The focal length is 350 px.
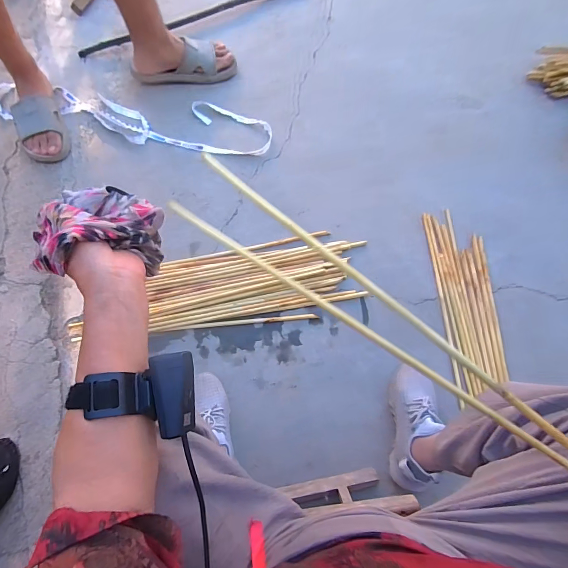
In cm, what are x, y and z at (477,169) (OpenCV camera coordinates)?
(46.0, -26.2, 93.9)

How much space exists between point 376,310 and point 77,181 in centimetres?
77.6

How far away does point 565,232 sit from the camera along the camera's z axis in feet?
2.850

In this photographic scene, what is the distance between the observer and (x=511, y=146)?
0.949 m

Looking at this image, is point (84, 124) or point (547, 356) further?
point (84, 124)

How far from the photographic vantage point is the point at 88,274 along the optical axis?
0.288 m

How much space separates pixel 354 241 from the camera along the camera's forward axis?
0.844 metres

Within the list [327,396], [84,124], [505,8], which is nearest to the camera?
[327,396]

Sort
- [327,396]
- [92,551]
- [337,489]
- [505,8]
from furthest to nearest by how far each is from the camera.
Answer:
1. [505,8]
2. [327,396]
3. [337,489]
4. [92,551]

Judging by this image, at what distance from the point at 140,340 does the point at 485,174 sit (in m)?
0.924

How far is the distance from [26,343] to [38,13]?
912 millimetres

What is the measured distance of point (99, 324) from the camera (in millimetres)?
282

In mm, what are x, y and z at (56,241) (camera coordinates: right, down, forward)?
(-192, -34, 285)

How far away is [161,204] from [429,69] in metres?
0.751

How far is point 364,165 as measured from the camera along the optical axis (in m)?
0.918

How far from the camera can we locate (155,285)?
76.4cm

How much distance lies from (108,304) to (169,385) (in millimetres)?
86

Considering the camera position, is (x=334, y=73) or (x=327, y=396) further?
(x=334, y=73)

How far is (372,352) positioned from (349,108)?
2.016 feet

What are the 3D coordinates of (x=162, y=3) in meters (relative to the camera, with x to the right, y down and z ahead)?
(-0.344, -0.762, 1.057)

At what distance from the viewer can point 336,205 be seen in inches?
34.88

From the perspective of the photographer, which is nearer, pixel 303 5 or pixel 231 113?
pixel 231 113

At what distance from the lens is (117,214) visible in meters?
0.331
